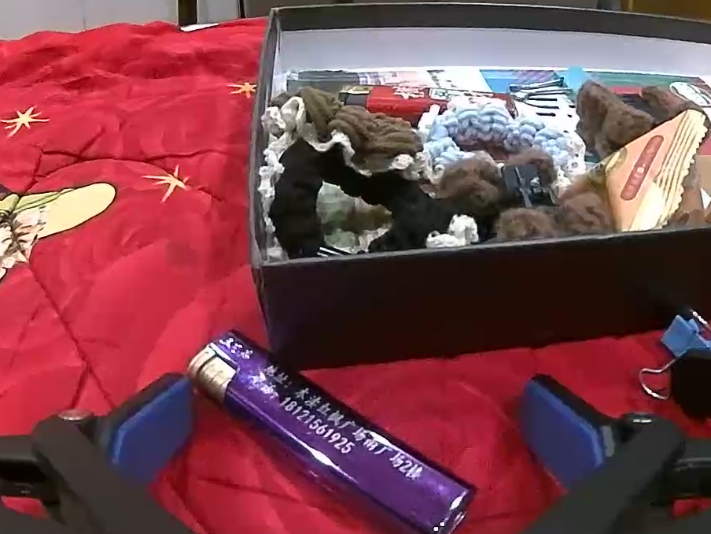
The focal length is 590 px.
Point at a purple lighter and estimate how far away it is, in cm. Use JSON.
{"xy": [329, 437], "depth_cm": 13.9}
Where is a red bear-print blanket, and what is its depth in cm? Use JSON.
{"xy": [6, 193], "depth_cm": 24.4}
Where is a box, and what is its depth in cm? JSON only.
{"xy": [596, 295], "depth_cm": 16.1}
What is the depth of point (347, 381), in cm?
16.5
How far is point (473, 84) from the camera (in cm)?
30.8
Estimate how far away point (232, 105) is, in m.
0.30
